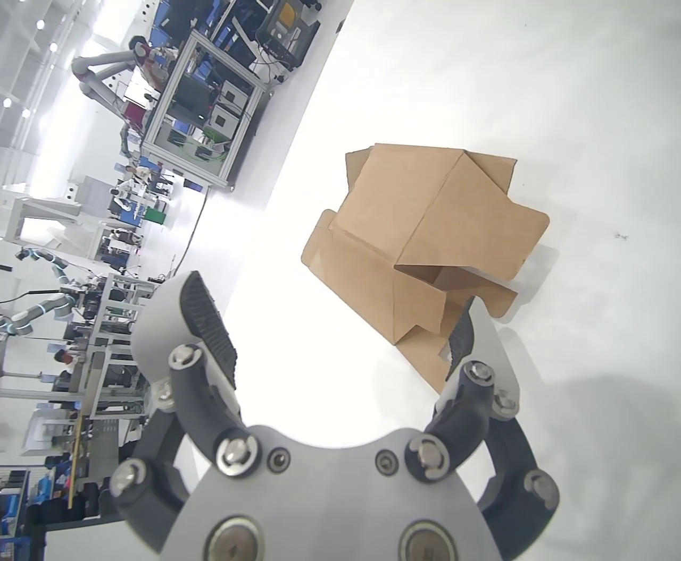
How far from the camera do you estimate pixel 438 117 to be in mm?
241

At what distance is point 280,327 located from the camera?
35.5 centimetres

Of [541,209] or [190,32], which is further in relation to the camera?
[190,32]

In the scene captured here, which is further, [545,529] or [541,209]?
[541,209]

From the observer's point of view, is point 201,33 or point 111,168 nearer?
point 201,33

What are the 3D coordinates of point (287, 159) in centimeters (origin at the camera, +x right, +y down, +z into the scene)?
(-8.2, -22.8, 46.2)

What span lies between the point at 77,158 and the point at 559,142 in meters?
8.531

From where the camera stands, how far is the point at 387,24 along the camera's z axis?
1.109 ft

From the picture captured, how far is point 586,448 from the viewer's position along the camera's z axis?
0.383 ft

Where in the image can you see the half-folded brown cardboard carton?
(425, 234)

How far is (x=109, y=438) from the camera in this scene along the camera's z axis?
3319 mm

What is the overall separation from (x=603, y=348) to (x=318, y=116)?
0.461 metres

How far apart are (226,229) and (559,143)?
9.445ft

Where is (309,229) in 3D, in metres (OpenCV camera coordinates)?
(-0.031, -0.075, 0.356)

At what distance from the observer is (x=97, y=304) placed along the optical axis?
3.053 m

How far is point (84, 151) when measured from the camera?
5.471 m

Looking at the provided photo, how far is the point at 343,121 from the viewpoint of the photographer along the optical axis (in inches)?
14.14

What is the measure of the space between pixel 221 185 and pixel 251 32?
1.765 meters
